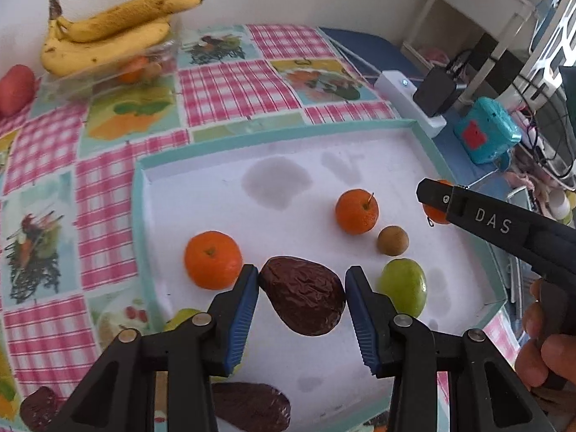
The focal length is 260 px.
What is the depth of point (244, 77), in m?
0.284
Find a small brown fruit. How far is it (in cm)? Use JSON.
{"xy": [393, 240], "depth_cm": 19.9}
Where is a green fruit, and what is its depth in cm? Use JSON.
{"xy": [404, 288], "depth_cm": 17.0}
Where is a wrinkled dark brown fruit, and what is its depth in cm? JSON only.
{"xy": [303, 295], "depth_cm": 10.3}
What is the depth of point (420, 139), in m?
0.272
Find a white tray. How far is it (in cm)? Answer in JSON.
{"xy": [194, 201], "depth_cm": 19.6}
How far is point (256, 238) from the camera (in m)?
0.195
